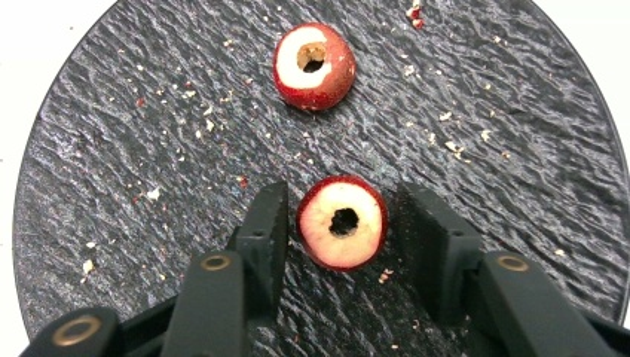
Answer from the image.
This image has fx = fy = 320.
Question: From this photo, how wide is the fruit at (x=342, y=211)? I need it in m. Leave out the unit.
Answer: 0.028

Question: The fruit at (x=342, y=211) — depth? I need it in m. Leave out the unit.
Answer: 0.105

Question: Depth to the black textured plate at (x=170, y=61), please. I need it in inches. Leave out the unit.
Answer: 5.1

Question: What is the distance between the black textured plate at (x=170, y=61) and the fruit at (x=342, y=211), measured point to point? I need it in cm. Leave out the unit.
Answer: 9.3

